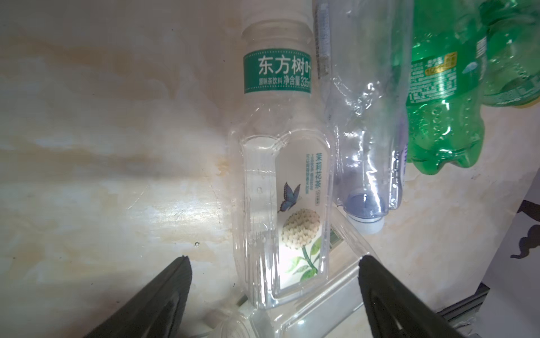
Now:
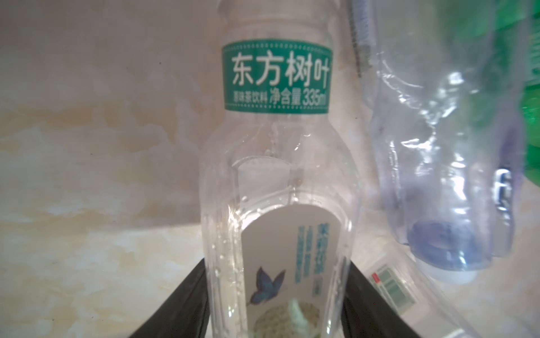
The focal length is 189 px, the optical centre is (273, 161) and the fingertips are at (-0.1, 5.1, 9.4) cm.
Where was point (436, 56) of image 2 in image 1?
[363, 72]
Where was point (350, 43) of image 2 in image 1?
[314, 54]
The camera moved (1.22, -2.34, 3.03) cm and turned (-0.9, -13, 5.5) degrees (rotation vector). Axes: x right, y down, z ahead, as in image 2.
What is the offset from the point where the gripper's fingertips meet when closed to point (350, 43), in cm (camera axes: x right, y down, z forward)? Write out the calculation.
Same point in image 1: (314, 54)
Lens distortion: small
With the camera's turn undone = (314, 54) rotated by (0.9, 13, -5.5) degrees = (351, 36)
Parallax in y = 36 − 43 = -7 px, too small to triangulate
Depth ≈ 10.2 cm
Right of the camera ≈ 4.2 cm
Down from the camera ≈ -5.9 cm
From the fingertips = (right, down, depth) − fingertips = (4.2, -5.9, 10.2) − (-0.1, 5.1, 9.4) = (4.3, -11.0, 0.8) cm
Would closing now pinch that exact spot? no
